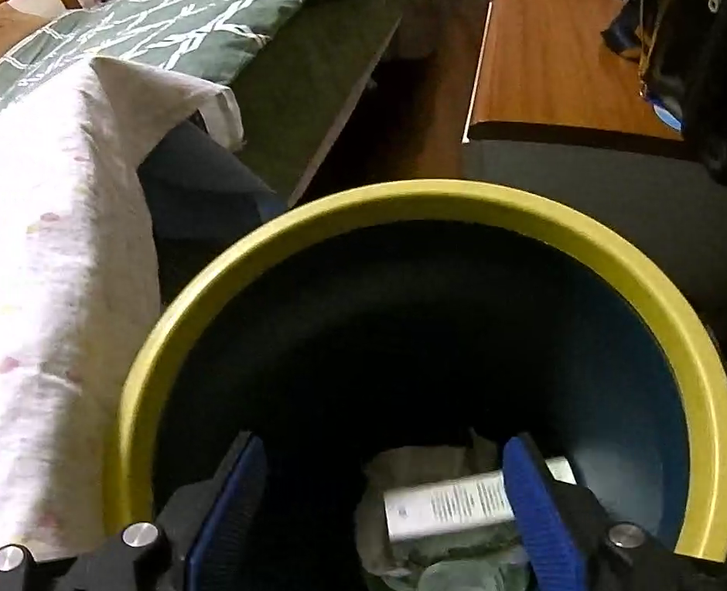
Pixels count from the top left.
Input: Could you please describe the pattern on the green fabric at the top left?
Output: It has white, branching lines across a green background.
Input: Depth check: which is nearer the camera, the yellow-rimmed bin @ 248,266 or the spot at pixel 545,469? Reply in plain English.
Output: The spot at pixel 545,469 sits closer.
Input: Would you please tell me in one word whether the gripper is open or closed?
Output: Open
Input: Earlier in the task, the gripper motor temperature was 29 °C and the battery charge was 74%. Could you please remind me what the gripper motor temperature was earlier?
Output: 29 °C
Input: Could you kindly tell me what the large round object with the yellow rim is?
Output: A bin
